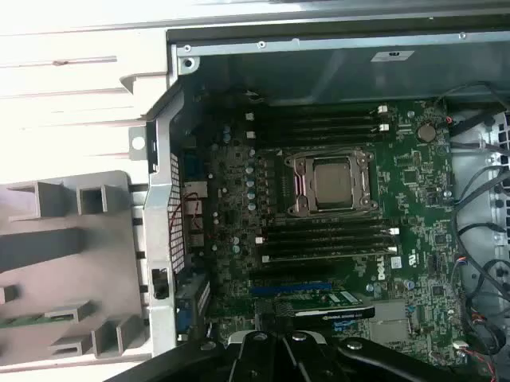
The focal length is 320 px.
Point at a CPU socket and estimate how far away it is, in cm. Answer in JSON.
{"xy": [331, 183], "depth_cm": 35.2}
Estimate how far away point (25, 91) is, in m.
0.37
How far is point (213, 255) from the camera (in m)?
0.35
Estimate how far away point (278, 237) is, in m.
0.35
